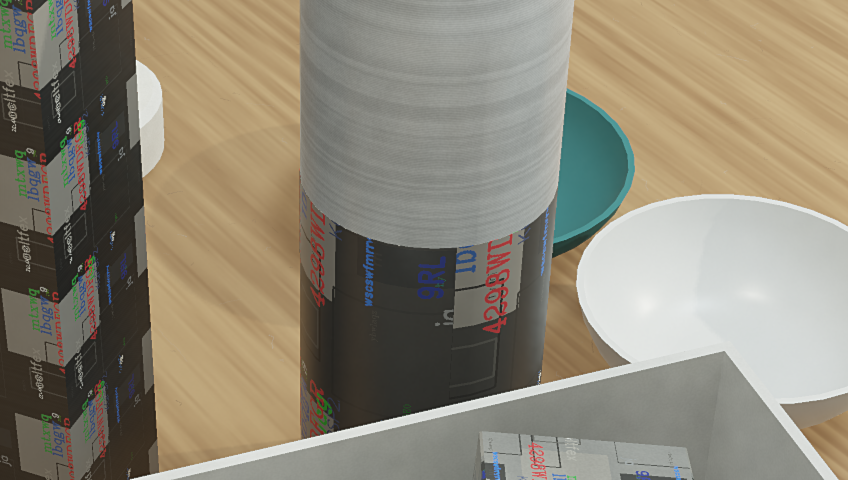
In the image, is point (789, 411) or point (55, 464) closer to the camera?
point (55, 464)

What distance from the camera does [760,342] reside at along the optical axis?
2.891 ft

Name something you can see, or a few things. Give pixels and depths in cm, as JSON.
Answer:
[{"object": "bowl", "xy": [727, 292], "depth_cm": 89.9}]

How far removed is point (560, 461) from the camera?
63.4 centimetres

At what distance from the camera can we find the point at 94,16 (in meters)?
0.64

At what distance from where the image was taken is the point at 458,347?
27.61 inches

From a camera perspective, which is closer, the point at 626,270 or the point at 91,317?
the point at 91,317

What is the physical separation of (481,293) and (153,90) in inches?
12.73

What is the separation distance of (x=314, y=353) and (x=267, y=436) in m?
0.11

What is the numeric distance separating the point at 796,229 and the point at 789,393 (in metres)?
0.08

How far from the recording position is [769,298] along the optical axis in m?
0.90

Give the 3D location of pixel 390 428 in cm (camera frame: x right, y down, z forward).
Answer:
(-1.1, 5.9, 65.6)

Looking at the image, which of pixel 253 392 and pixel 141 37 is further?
pixel 141 37

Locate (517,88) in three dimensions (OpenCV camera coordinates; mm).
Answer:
(29, -47, 648)

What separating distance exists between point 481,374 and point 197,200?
0.922 ft

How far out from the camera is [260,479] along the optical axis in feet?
2.13

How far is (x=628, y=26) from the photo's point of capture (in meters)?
1.10

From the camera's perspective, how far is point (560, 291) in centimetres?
91.1
